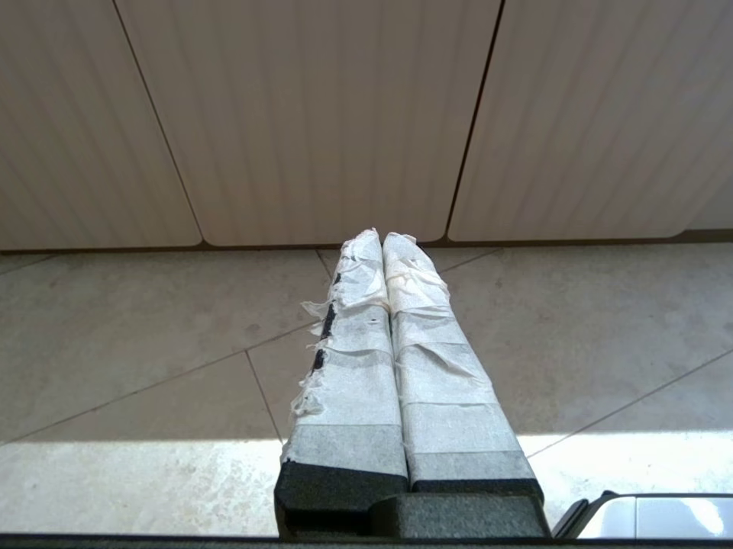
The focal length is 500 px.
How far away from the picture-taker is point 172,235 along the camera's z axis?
0.852m

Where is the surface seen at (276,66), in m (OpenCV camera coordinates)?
(-0.111, -0.253, 0.603)

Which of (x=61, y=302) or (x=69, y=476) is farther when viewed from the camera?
(x=61, y=302)

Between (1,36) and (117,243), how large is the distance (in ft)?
1.270

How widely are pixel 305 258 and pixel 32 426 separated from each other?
51.8 centimetres

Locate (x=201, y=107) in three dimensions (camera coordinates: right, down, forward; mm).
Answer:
(-216, -219, 642)

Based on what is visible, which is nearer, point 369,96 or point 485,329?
point 369,96

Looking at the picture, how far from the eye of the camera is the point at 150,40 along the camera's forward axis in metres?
0.562

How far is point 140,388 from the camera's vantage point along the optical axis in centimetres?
77.3

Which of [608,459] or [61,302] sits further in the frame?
[61,302]

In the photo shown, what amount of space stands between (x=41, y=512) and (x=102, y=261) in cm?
43.9

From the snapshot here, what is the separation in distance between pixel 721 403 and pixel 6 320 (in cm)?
118.8

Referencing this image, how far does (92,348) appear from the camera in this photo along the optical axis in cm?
80.9

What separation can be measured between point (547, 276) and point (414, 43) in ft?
1.692

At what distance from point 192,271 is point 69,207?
0.752 feet

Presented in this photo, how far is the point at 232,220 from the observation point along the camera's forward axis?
83.0 centimetres

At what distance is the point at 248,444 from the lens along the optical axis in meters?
0.729

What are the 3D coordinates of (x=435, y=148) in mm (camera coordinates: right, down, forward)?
(98, -181, 725)

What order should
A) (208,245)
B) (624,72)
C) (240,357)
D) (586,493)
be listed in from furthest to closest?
(208,245) > (240,357) > (586,493) > (624,72)

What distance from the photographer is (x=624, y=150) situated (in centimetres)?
74.5

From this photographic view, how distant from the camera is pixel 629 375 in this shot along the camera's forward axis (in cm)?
81.6

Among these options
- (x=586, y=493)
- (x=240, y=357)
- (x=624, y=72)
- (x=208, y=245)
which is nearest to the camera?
(x=624, y=72)

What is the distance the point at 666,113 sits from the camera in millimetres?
691
